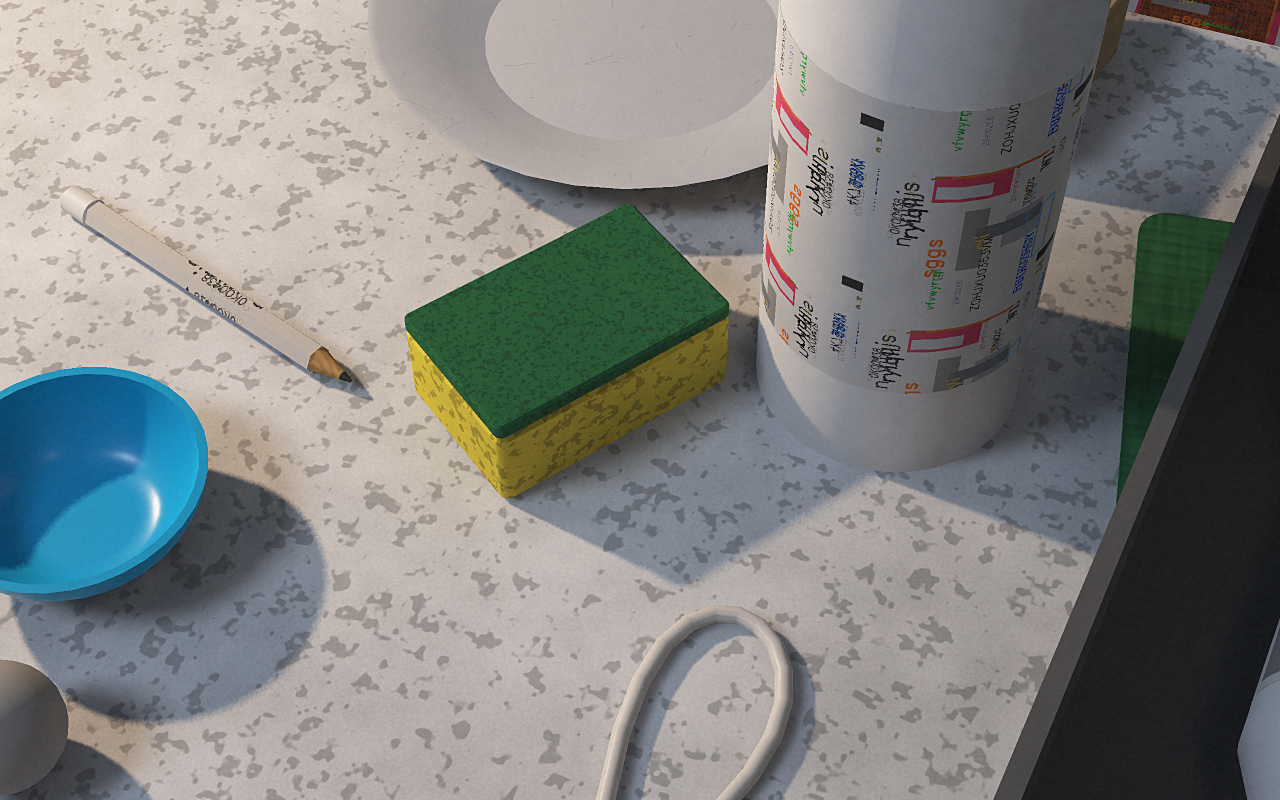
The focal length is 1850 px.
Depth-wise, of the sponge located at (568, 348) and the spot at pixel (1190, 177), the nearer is the sponge located at (568, 348).
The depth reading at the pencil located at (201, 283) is 635 mm.
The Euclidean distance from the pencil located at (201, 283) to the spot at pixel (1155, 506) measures 326 mm.
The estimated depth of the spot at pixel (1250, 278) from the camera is 635 mm.
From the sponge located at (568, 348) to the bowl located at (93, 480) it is 158 mm.
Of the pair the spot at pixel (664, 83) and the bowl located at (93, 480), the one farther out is the spot at pixel (664, 83).
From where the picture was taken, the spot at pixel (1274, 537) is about 572 mm away.
